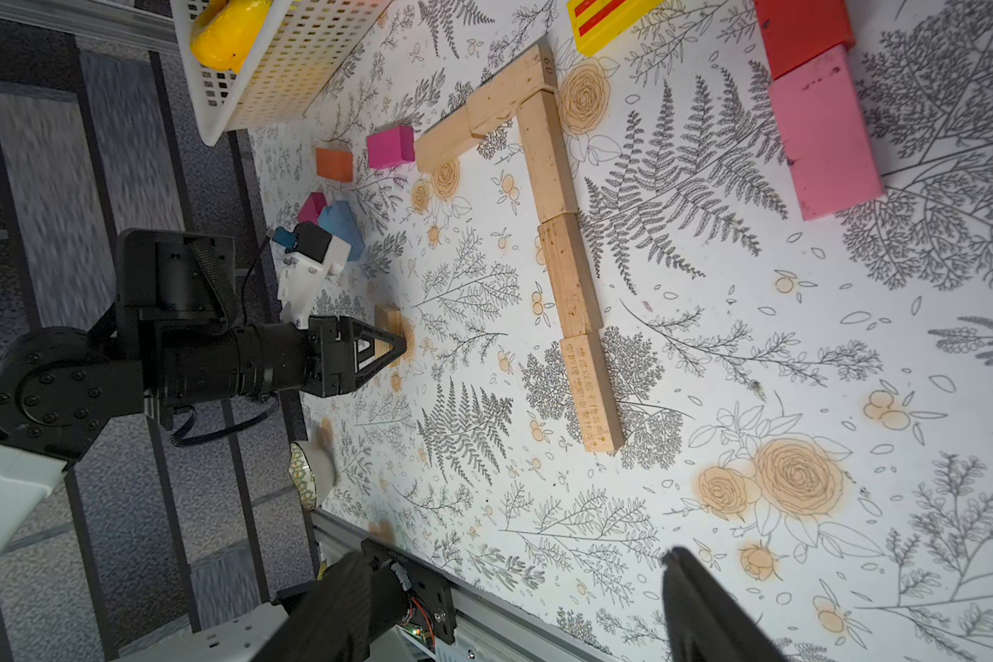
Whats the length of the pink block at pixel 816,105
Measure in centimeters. 6.1 cm
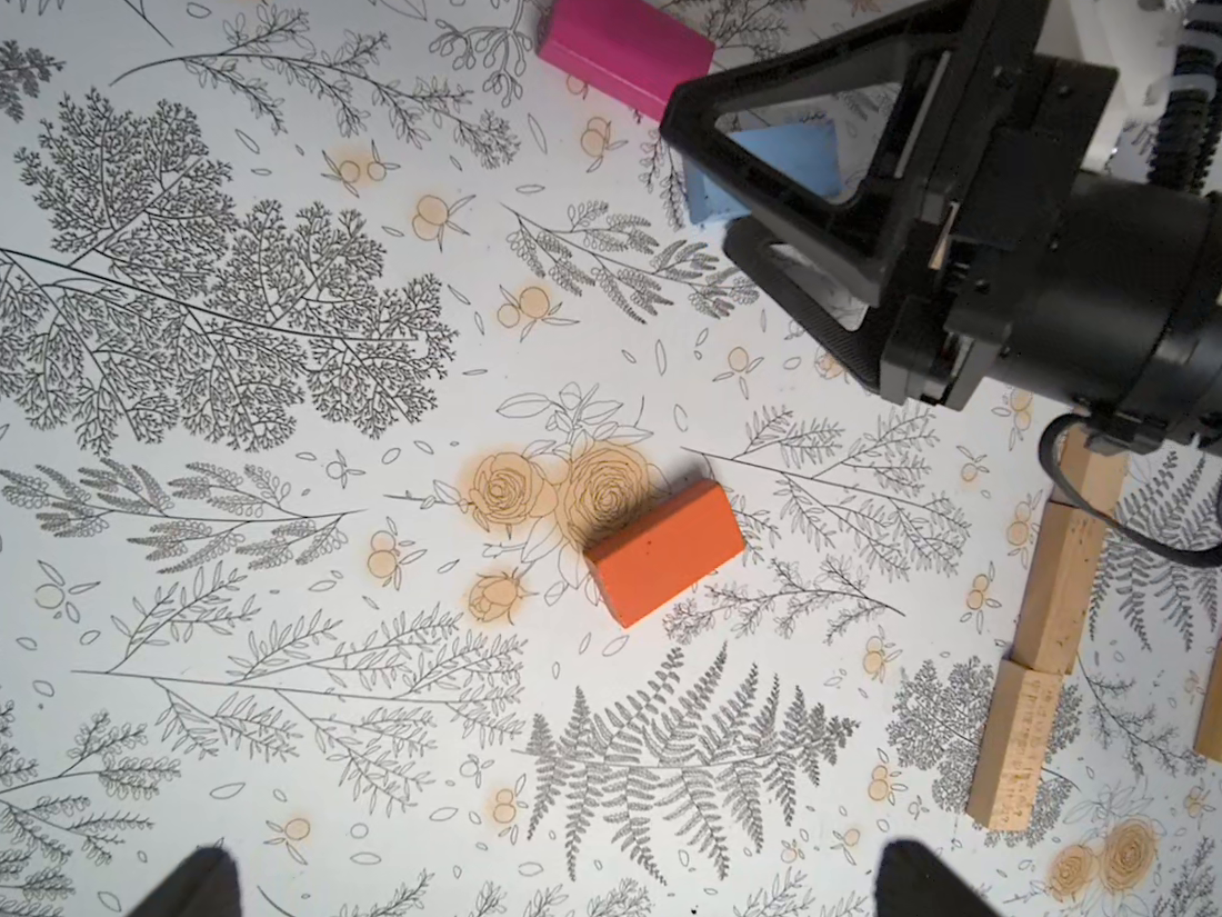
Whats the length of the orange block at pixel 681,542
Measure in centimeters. 6.0 cm
